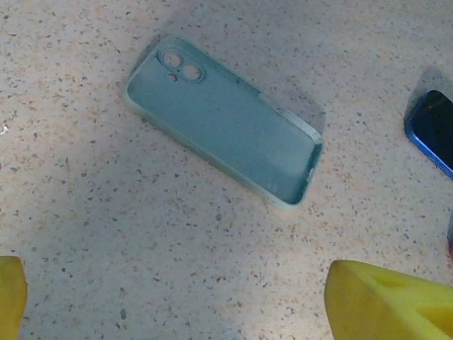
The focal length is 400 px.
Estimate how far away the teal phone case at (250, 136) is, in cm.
29.8
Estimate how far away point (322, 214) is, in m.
0.285
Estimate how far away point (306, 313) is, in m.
0.249
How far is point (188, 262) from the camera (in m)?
0.242
